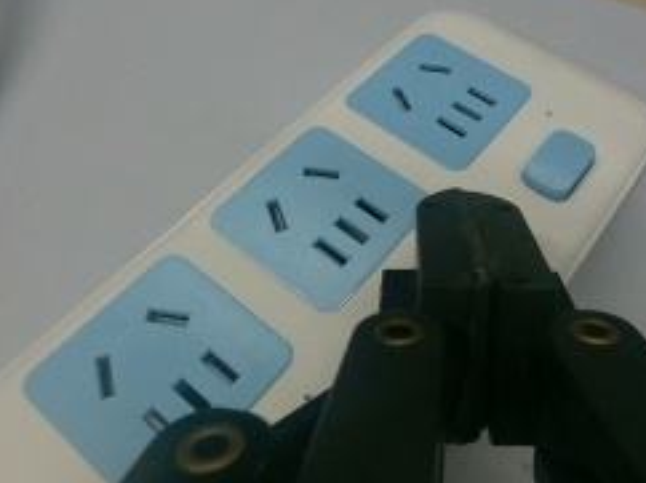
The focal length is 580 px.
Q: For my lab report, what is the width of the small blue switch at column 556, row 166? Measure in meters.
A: 0.011 m
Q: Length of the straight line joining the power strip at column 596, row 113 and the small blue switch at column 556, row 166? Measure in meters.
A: 0.022 m
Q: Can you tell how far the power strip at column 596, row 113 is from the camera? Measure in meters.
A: 0.139 m
